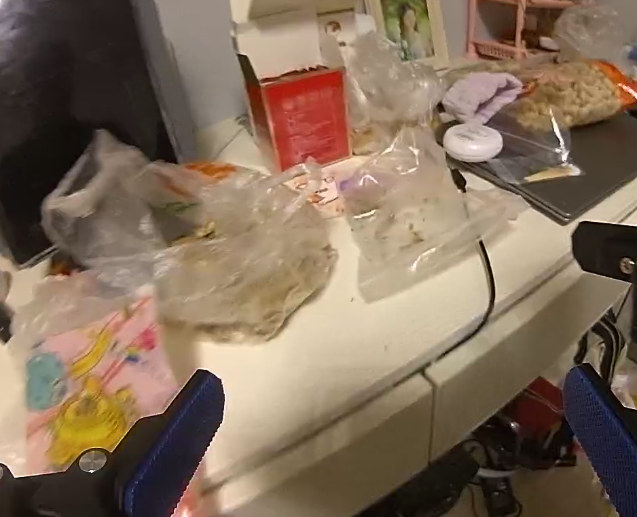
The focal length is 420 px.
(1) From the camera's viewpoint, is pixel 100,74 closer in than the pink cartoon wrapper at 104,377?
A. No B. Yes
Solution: A
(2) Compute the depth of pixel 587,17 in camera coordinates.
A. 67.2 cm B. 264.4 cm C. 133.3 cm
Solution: A
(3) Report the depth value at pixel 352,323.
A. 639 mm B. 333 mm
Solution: B
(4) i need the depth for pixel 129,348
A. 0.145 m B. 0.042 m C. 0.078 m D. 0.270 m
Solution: D
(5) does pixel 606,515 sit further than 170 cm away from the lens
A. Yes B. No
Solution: B
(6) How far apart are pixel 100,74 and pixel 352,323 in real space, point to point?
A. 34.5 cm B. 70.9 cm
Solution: A
